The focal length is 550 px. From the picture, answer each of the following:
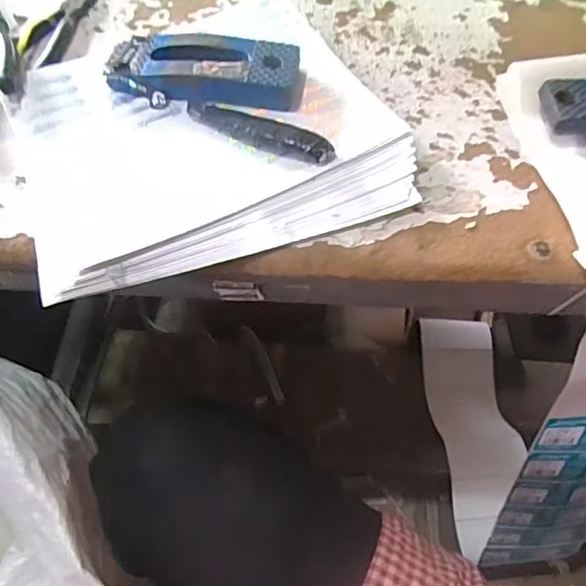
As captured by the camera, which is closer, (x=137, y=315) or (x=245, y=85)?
(x=245, y=85)

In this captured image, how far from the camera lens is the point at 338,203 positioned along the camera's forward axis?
357mm

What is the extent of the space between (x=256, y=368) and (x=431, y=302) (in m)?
0.57

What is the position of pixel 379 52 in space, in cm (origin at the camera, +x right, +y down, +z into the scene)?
(7.1, -19.6, 45.3)

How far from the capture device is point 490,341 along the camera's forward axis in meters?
0.90

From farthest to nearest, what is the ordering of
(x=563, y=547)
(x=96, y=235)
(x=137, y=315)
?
1. (x=137, y=315)
2. (x=563, y=547)
3. (x=96, y=235)

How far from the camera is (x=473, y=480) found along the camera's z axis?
0.78 m

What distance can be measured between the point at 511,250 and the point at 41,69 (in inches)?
14.61

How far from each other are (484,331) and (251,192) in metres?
0.66

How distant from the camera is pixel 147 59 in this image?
402mm

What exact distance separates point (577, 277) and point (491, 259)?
53mm

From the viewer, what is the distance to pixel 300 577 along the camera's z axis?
2.641 feet

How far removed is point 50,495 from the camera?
38.5 centimetres

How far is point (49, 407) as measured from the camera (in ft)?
1.56

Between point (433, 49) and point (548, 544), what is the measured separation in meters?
0.53

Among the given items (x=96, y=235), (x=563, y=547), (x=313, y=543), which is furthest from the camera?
(x=313, y=543)

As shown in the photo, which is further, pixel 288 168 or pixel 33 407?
pixel 33 407

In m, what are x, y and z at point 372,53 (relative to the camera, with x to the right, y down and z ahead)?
(0.065, -0.194, 0.451)

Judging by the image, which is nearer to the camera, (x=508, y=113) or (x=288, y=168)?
(x=288, y=168)

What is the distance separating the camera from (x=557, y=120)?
37.1 centimetres

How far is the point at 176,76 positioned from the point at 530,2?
0.32 metres

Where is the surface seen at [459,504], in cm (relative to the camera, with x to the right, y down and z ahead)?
(23.1, 29.4, 77.1)

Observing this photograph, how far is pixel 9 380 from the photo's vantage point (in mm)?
462
